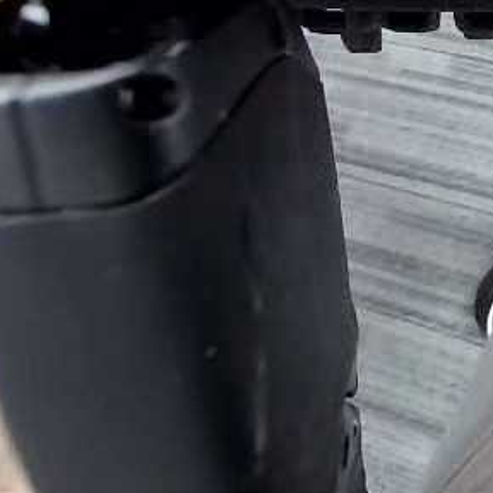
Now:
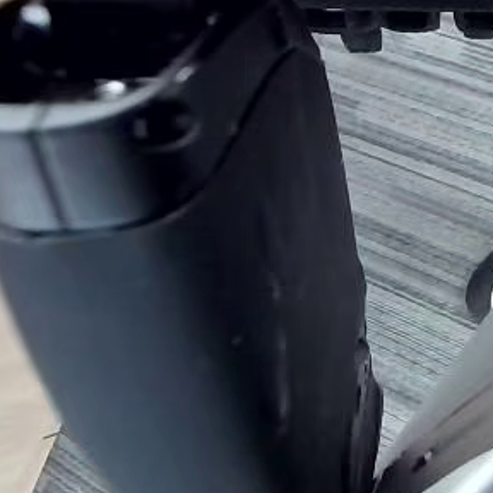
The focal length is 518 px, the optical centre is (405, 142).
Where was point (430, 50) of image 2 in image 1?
[418, 66]
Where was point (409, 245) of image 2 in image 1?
[413, 268]
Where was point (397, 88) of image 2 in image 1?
[386, 107]
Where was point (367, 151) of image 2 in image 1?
[361, 176]
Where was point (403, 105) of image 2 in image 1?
[393, 124]
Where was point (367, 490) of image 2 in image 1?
out of view
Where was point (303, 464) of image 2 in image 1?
on the gripper
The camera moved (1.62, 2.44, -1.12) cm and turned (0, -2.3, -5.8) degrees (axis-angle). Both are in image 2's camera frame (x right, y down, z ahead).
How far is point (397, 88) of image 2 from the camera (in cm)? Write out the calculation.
In image 1: (386, 107)
Lens distortion: small
Corrected for the turn = (386, 107) rotated by (0, 2.3, 5.8) degrees = (410, 106)
Disparity in y = 106 - 88 = 18 px
Pixels from centre = 106 - 142 = -36 px
Depth = (focal length * move down - pixels from centre * move ahead) / disparity = (518 * 2.44 - (-36) * (-1.12)) / 18 = (1263.92 - 40.32) / 18 = 1223.6 / 18 = 68.0 cm
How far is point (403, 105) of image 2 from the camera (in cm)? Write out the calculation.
In image 1: (393, 124)
Lens distortion: small
Corrected for the turn = (393, 124) rotated by (0, 2.3, 5.8) degrees = (416, 124)
Disparity in y = 124 - 105 = 19 px
Pixels from centre = 124 - 142 = -18 px
Depth = (focal length * move down - pixels from centre * move ahead) / disparity = (518 * 2.44 - (-18) * (-1.12)) / 19 = (1263.92 - 20.16) / 19 = 1243.76 / 19 = 65.5 cm
